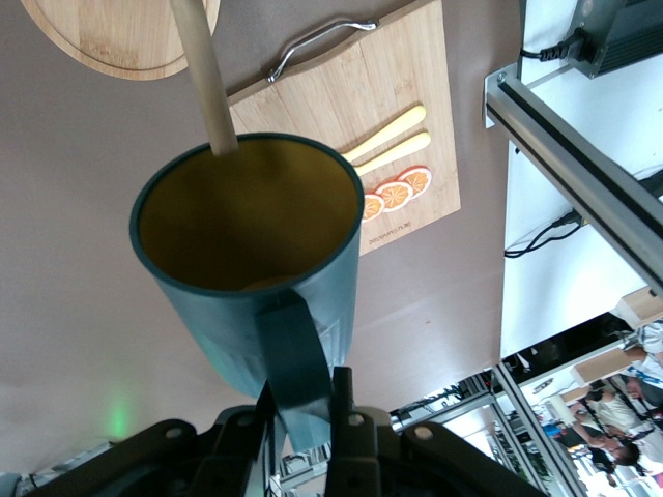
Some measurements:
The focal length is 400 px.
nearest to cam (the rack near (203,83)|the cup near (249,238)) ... The rack.
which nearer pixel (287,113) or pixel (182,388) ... Pixel (287,113).
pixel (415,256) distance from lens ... 72.7 centimeters.
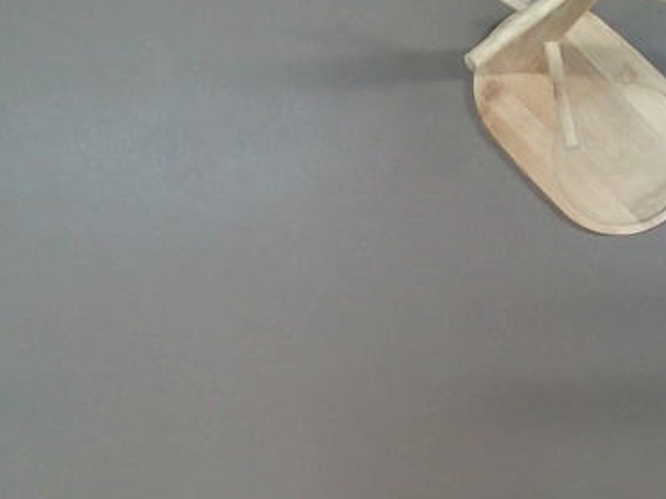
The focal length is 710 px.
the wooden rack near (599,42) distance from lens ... 59.0 centimeters.
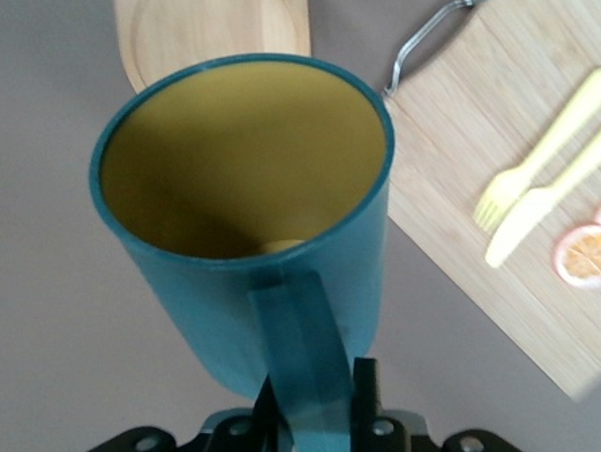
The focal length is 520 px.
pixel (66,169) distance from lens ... 42.3 centimeters.
